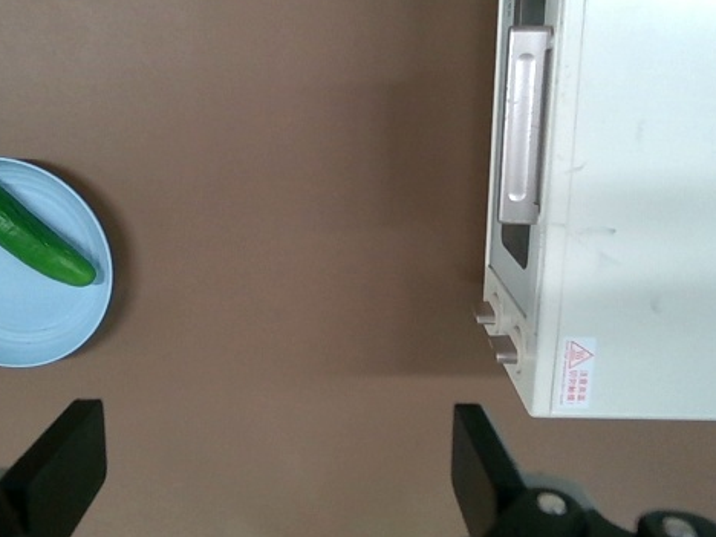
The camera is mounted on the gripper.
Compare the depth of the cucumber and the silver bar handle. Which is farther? the cucumber
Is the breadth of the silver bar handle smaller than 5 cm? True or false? true
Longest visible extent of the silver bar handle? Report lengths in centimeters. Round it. 13 cm
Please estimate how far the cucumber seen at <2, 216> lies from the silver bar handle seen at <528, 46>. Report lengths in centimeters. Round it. 50 cm
